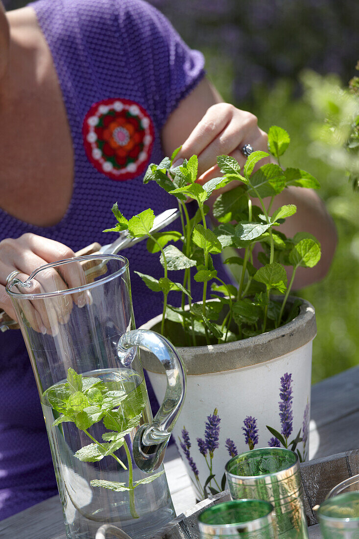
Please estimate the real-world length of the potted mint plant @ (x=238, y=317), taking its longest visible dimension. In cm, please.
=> roughly 33.6 centimeters
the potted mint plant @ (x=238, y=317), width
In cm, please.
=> roughly 16.8 centimeters
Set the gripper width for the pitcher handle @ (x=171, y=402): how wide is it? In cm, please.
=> roughly 5.9 centimeters
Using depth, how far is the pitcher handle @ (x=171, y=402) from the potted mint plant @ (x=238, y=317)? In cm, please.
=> roughly 15.8 centimeters
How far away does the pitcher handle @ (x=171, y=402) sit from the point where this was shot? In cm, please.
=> roughly 73.4 centimeters
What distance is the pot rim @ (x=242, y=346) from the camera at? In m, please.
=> roughly 0.809 meters
